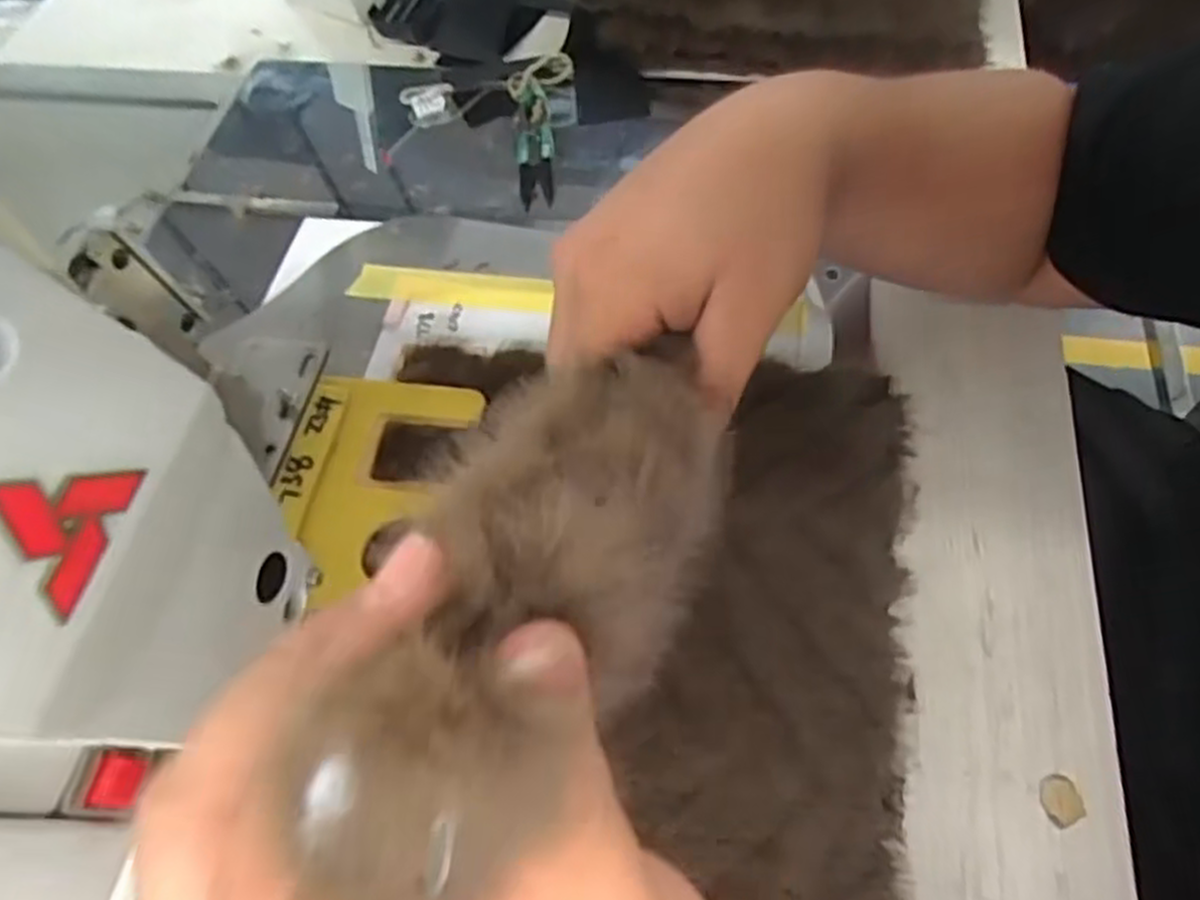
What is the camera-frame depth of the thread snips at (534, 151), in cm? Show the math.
Opposite edges: (529, 72), (528, 212)
Physical size across the line of sight: about 9.5 cm
Size in the image = sqrt((529 - 528)^2 + (212 - 72)^2) = 140 px
Focal length: about 790 px
Depth = focal length * physical size / size in the image = 790 * 9.5 / 140 = 53.6 cm
